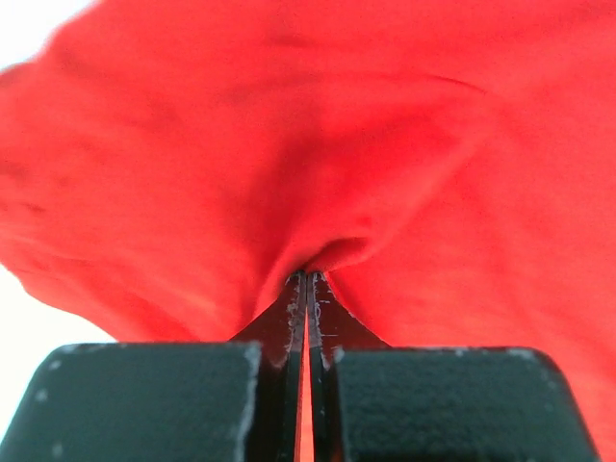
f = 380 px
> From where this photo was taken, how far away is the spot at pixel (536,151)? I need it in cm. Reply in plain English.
Seen from the camera, the spot at pixel (536,151) lies at a depth of 12.9 cm.
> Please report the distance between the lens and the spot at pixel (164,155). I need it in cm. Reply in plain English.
From where the picture was taken, the spot at pixel (164,155) is about 15.1 cm away.
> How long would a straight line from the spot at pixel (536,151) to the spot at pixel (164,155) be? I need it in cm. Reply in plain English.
Measured in 3D, the distance from the spot at pixel (536,151) to the spot at pixel (164,155) is 13.9 cm.
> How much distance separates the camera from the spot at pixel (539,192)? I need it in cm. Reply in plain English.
Looking through the camera, the spot at pixel (539,192) is about 13.5 cm away.
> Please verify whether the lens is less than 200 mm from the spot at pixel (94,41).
Yes
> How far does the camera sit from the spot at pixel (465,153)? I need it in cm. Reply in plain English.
The spot at pixel (465,153) sits 13.1 cm from the camera.
